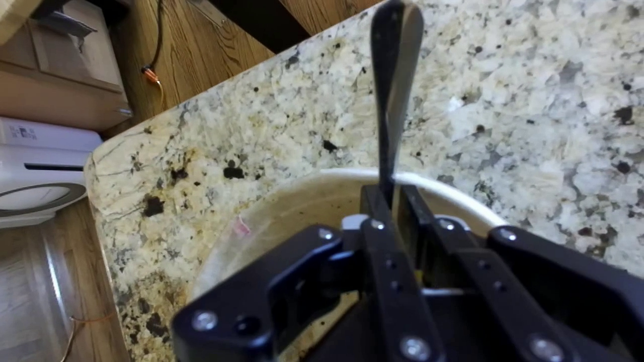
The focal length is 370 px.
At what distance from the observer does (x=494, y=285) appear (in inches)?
3.64

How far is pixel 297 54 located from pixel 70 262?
1.861 m

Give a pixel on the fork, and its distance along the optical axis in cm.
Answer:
(394, 65), 14.7 cm

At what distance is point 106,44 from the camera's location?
143.2 centimetres

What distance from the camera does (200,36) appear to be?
138.1cm

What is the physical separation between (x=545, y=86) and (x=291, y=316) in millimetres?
196

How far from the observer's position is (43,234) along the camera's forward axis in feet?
5.670

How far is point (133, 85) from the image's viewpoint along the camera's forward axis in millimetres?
1484

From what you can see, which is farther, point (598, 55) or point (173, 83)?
point (173, 83)

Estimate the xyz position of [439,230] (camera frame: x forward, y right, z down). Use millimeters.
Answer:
(126, 39, 17)

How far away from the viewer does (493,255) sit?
0.106 m

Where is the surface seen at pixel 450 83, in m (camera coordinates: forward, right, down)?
(0.231, 0.079, -0.062)

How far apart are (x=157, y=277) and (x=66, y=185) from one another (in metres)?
1.364

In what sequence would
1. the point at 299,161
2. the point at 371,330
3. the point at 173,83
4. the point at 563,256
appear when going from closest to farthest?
the point at 371,330
the point at 563,256
the point at 299,161
the point at 173,83

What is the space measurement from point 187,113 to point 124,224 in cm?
11.1

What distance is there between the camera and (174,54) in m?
1.419

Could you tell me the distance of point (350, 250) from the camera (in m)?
0.120

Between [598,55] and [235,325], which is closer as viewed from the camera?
[235,325]
